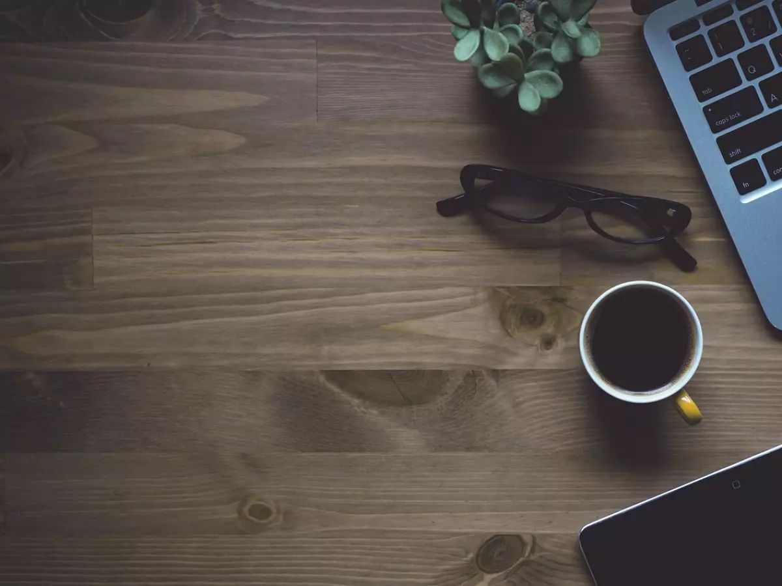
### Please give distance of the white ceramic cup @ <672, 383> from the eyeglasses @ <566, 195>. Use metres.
0.114 metres

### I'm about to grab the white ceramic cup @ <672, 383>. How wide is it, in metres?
0.082 metres

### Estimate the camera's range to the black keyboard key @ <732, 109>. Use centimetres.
59.1 centimetres

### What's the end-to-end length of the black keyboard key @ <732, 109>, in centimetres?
2.9 centimetres

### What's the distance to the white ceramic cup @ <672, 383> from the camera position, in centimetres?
58.5 centimetres

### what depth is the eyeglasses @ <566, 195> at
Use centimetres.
60.1 centimetres

